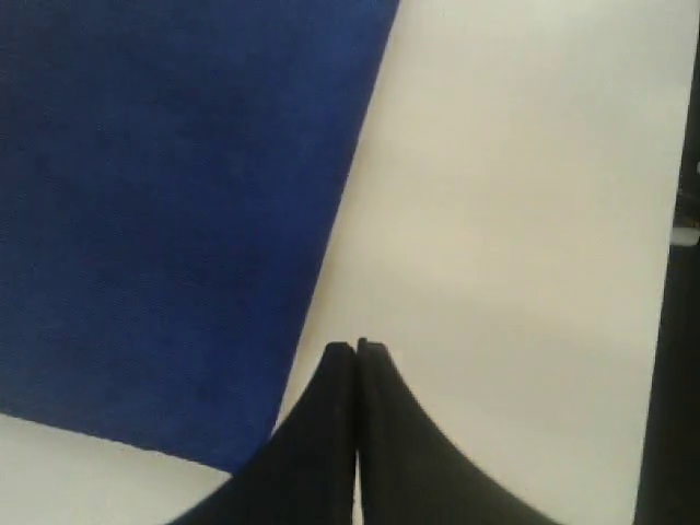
Given point column 610, row 359 and point column 260, row 503, return the one closer to the camera.
a) point column 610, row 359
b) point column 260, row 503
b
What's the distance from my viewpoint to point column 556, row 167?
a) 9.2 centimetres
b) 13.6 centimetres
c) 20.3 centimetres
d) 30.2 centimetres
d
Compute the depth of point column 561, row 150 in camera coordinates.
a) 19.8 centimetres
b) 71.8 centimetres
c) 46.7 centimetres
d) 30.4 centimetres
d
camera to point column 37, row 126 distance pls
a) 24.4 centimetres
b) 6.9 centimetres
c) 13.0 centimetres
a
